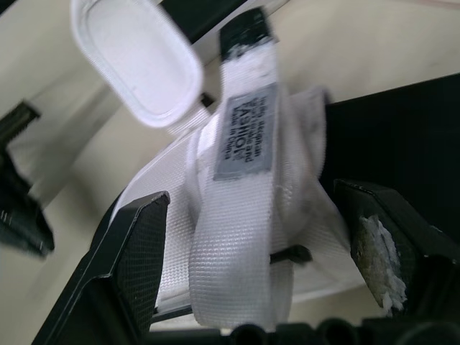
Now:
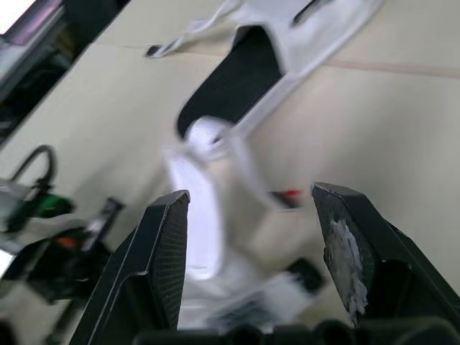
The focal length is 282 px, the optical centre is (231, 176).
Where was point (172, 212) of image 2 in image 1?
on the gripper
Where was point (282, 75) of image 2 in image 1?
out of view
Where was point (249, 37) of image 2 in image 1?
out of view
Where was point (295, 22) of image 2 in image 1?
out of view
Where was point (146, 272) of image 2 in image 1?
on the gripper
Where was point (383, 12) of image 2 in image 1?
out of view
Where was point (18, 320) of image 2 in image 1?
out of view
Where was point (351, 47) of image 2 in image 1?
out of view
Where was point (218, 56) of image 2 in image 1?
out of view
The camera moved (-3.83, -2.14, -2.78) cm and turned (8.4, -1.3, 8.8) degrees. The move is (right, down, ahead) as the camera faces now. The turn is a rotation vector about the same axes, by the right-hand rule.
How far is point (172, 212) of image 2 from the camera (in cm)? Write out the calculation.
Same point in image 1: it moves with the camera, so can't triangulate
Estimated depth ≈ 8.1 cm
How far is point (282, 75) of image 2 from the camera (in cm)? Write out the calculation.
Same point in image 1: out of view, so can't triangulate
Estimated depth ≈ 26.0 cm
